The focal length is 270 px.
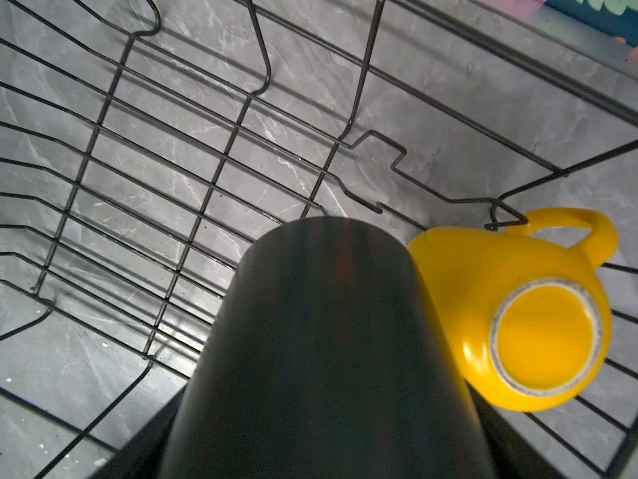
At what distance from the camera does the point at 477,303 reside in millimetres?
123

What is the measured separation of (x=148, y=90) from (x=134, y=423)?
0.293 metres

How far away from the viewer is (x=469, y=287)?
12.7 cm

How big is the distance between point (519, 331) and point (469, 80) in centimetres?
20.5

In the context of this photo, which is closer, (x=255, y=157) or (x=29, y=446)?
(x=255, y=157)

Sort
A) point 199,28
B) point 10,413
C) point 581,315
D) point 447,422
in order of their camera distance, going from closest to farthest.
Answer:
point 447,422 → point 581,315 → point 199,28 → point 10,413

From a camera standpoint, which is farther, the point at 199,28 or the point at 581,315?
the point at 199,28

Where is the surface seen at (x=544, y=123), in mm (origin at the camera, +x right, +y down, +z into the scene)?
(199, -96, 230)

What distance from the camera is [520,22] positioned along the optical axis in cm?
23.7

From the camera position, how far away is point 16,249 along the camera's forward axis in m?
0.252

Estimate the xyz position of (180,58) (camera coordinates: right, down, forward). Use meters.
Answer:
(-0.120, -0.146, 0.229)

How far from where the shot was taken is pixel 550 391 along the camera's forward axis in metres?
0.122

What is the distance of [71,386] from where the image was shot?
269mm

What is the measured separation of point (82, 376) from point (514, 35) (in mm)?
495

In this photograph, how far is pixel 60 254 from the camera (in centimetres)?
24.9

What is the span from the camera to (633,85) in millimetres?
227

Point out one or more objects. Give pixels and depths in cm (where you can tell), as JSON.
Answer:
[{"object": "yellow mug", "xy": [524, 323], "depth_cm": 12.1}, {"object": "black mug", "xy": [329, 352]}]

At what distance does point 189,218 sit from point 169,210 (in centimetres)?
1.9
